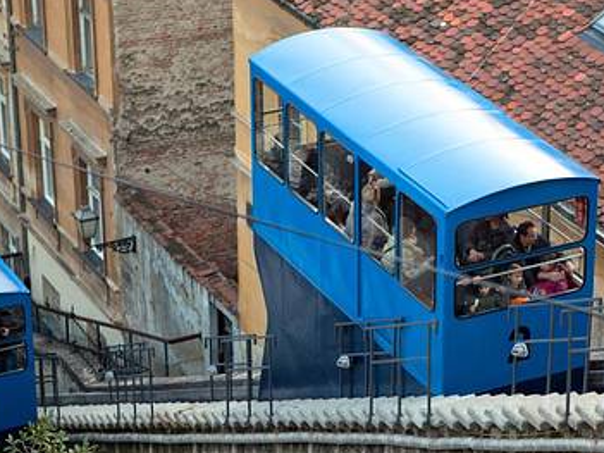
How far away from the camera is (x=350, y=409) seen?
793 inches

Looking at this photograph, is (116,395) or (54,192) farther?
(54,192)

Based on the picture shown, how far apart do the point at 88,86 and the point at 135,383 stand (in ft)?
19.5

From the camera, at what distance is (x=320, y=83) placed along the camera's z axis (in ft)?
69.1

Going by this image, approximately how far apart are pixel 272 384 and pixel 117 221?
29.3 feet

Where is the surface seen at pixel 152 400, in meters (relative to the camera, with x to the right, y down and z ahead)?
(-1.91, 2.22, 25.04)

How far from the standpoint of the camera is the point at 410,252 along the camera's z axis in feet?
62.8

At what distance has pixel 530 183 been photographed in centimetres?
1853

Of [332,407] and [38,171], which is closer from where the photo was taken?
[332,407]

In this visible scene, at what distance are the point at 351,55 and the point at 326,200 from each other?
1788 mm

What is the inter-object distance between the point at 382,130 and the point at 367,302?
180 cm

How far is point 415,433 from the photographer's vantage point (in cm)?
1878

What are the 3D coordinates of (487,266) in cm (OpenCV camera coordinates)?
(179, 38, 1877)

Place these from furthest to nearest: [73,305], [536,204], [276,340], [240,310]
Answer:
[73,305], [240,310], [276,340], [536,204]

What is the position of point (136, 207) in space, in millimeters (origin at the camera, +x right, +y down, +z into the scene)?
(-2589, -297, 30710)

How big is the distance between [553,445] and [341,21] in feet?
28.6

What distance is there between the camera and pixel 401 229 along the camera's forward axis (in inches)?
758

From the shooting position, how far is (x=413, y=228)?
62.4 feet

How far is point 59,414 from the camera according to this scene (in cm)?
2565

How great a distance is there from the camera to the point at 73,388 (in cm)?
3017

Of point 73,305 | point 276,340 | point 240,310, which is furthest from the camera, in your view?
point 73,305

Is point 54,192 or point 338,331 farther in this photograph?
point 54,192

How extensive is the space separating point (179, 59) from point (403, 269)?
11851 millimetres
